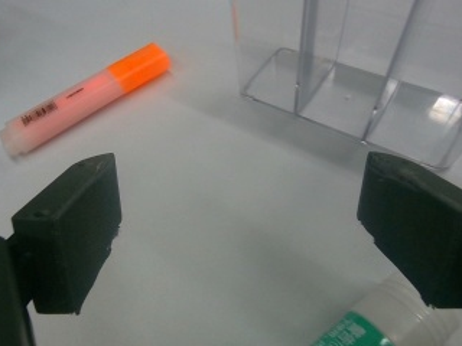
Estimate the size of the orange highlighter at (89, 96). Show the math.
Actual size ≈ 12.0 cm
Opposite edges: (3, 145), (166, 54)
Size in the image = sqrt((166 - 3)^2 + (145 - 54)^2) = 187 px
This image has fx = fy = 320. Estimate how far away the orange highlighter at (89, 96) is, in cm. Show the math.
Depth = focal length * actual size / size in the image = 320 * 12.0 / 187 = 20.5 cm
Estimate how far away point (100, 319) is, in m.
0.14
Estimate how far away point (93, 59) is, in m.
0.25
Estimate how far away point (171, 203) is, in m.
0.17
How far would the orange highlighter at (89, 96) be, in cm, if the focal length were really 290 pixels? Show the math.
Depth = focal length * actual size / size in the image = 290 * 12.0 / 187 = 18.6 cm
